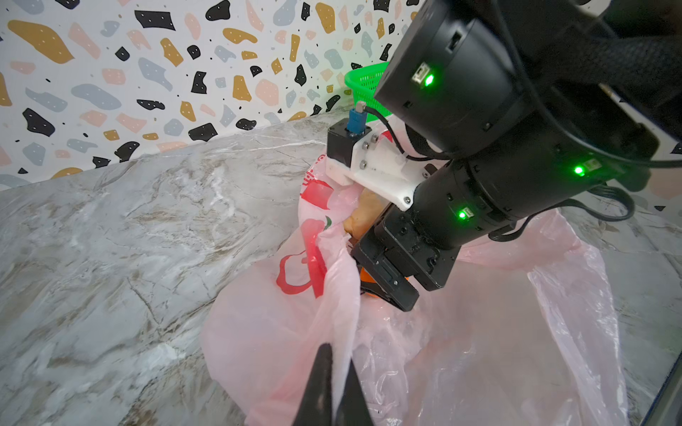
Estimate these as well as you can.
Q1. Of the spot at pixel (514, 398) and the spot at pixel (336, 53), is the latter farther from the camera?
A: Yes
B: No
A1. A

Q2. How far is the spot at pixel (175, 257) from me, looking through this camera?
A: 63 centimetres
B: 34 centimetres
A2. B

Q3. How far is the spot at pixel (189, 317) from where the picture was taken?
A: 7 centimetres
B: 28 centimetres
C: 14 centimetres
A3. B

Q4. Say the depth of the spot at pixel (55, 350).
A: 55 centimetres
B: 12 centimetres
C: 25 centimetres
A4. C

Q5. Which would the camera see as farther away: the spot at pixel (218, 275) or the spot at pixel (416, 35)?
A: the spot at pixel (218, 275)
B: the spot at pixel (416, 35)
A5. A

